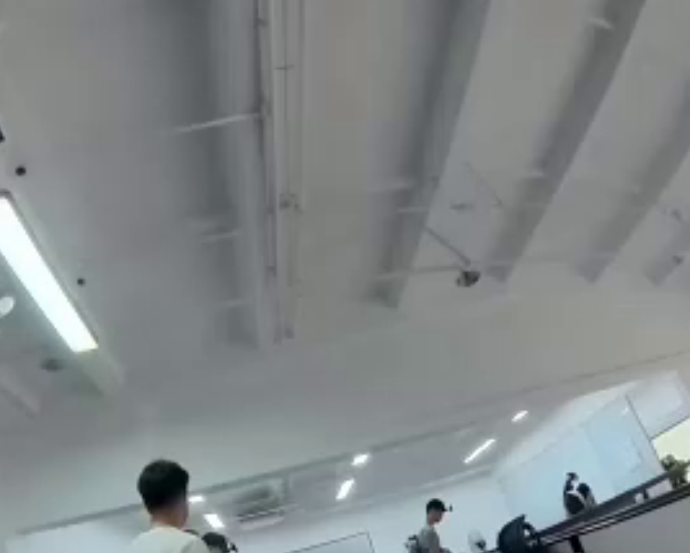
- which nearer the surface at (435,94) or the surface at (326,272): the surface at (435,94)
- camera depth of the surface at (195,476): 2.7 m
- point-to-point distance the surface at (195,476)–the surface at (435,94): 3.4 m
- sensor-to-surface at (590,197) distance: 4.1 m
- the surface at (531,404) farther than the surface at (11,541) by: 1.7 m
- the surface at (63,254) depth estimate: 2.3 m
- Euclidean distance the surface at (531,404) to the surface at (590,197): 2.3 m
